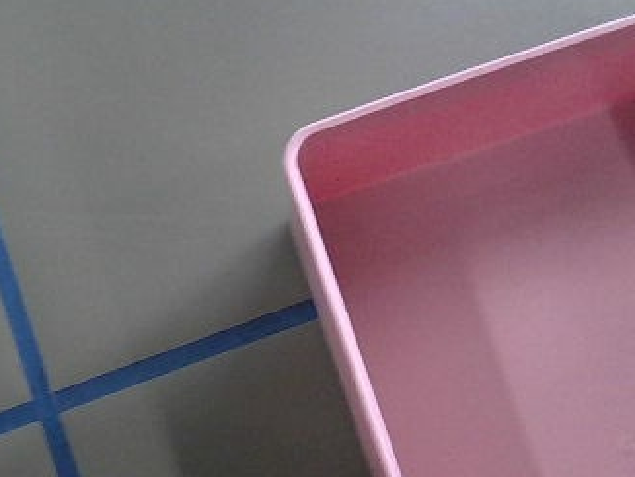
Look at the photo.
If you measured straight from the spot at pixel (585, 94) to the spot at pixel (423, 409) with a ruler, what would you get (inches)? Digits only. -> 6.2
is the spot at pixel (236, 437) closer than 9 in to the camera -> No
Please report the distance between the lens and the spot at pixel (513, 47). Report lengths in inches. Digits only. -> 18.0
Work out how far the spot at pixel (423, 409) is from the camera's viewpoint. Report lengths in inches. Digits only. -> 16.5
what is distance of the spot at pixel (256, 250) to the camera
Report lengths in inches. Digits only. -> 16.8
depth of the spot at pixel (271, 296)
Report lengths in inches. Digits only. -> 16.7
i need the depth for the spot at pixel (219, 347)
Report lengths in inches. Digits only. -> 16.5
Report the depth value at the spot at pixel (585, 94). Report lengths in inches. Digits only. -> 16.6
